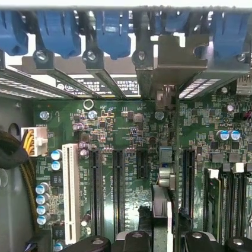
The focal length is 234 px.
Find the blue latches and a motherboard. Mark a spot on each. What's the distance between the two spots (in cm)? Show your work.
Blue latches: at (58, 29), depth ≈ 7.9 cm
Motherboard: at (123, 136), depth ≈ 20.6 cm
Difference across the image ≈ 3.3 cm
Depth difference = 20.6 - 7.9 = 12.7 cm
Distance = sqrt(difference across the image^2 + depth difference^2) = sqrt(3.3^2 + 12.7^2) = 13.1 cm
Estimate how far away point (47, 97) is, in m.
0.188
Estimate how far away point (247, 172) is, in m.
0.196
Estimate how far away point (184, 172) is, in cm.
20.7
